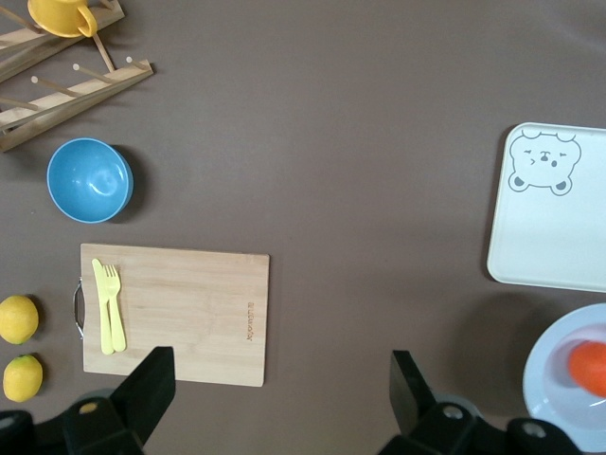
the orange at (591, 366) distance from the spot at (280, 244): 54.0 cm
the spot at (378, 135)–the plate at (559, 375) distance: 52.3 cm
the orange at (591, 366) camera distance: 58.4 cm
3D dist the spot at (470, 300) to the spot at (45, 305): 76.1 cm
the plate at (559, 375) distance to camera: 63.5 cm
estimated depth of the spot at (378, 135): 60.7 cm
